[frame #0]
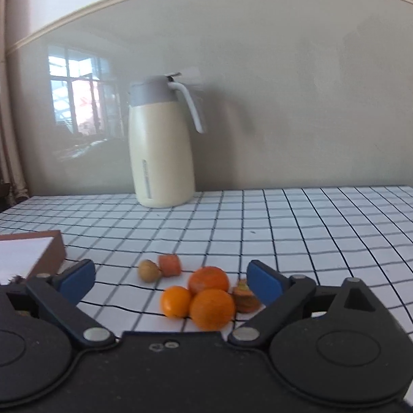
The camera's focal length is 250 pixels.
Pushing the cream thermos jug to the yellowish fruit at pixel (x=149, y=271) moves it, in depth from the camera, closer
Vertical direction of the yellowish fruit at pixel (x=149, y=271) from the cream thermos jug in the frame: down
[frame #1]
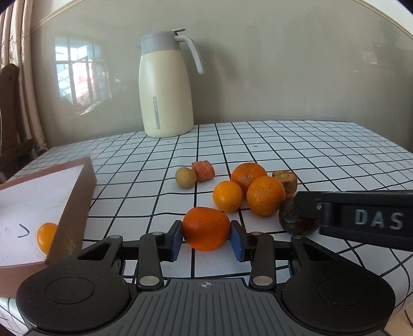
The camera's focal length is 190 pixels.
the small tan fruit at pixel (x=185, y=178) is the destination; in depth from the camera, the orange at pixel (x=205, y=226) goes farther
